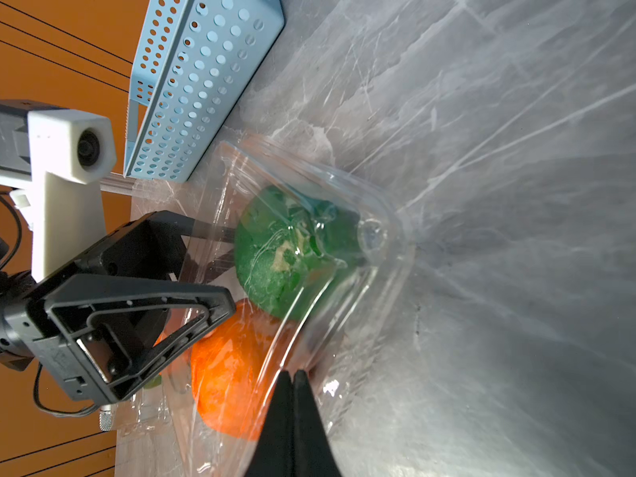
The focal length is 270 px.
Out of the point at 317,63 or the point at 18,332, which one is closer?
the point at 18,332

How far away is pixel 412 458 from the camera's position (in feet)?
0.431

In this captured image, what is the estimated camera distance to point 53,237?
0.456 feet

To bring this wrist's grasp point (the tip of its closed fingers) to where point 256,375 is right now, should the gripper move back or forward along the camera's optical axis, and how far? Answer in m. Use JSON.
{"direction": "forward", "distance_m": 0.044}

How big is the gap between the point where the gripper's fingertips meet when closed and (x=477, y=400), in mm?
77

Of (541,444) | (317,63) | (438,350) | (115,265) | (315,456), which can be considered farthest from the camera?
(317,63)

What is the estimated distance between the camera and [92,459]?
581 mm

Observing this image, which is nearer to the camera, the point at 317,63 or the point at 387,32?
the point at 387,32

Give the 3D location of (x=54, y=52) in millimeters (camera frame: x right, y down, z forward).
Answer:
(-481, -317, 438)

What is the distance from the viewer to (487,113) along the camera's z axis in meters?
0.124

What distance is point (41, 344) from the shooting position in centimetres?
12.2

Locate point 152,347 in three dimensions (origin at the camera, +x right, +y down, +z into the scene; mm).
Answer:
(-104, 63, 159)

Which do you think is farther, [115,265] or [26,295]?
[115,265]

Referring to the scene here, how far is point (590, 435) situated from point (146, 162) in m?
0.422

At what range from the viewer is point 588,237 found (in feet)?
0.327

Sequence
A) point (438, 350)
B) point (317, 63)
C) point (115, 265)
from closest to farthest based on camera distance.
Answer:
point (438, 350) → point (115, 265) → point (317, 63)

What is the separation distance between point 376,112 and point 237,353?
0.153 meters

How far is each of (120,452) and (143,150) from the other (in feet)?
1.996

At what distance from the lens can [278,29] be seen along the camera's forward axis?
24.4cm

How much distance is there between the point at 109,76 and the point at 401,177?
0.644 m

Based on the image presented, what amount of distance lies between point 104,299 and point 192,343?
0.048 meters

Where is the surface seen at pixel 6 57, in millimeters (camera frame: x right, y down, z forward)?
(-564, -306, 425)

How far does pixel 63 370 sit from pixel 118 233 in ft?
0.272

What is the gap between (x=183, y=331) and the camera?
0.141 meters

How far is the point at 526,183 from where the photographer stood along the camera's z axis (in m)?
0.112

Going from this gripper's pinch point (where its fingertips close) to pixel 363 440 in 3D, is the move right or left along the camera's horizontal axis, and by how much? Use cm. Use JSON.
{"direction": "right", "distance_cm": 3.2}

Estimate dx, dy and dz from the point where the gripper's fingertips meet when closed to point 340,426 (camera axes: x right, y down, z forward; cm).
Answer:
(2.1, 5.4, 6.5)
